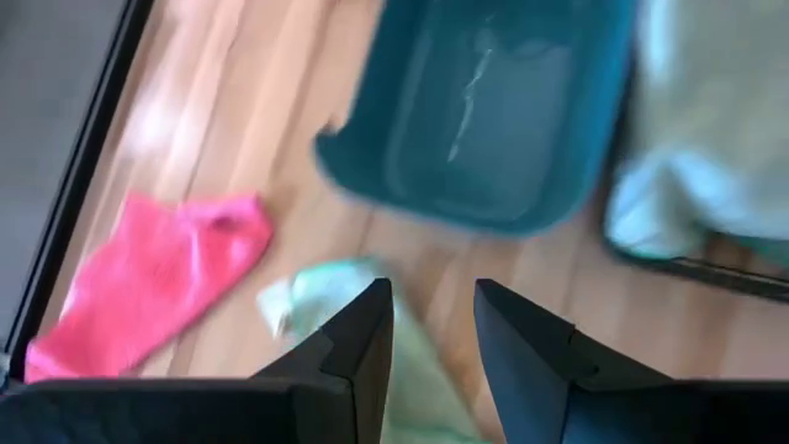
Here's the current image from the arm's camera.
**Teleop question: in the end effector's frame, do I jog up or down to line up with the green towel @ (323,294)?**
Down.

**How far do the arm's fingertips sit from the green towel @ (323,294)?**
Approximately 0.294 m.

